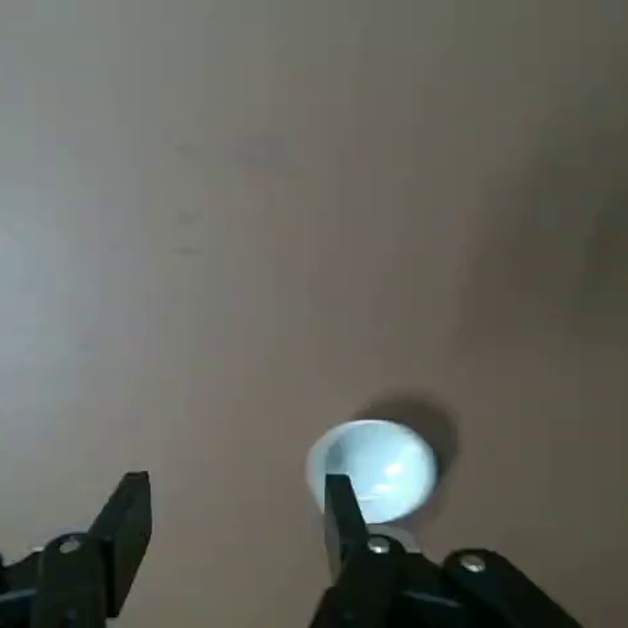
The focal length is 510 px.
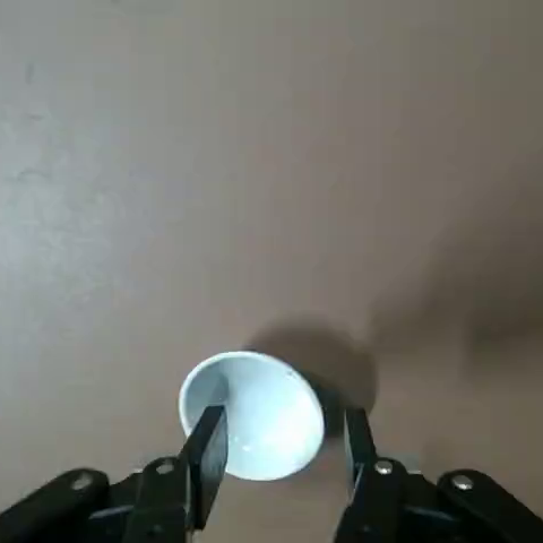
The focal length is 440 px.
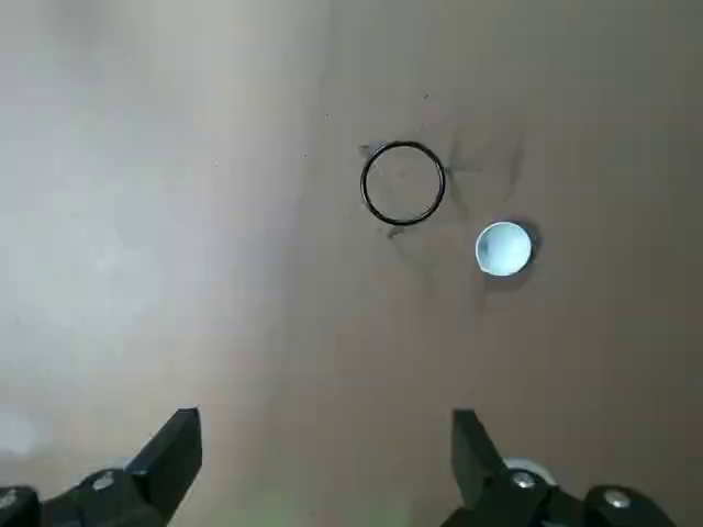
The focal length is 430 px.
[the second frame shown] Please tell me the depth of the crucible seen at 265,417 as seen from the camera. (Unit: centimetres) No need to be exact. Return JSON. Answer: {"result_cm": 21}
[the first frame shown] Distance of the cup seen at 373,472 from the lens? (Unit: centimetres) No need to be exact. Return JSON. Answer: {"result_cm": 30}
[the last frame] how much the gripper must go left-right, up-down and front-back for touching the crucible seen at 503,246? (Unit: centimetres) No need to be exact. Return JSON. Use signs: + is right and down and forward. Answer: {"right_cm": 20, "down_cm": -3, "forward_cm": 38}
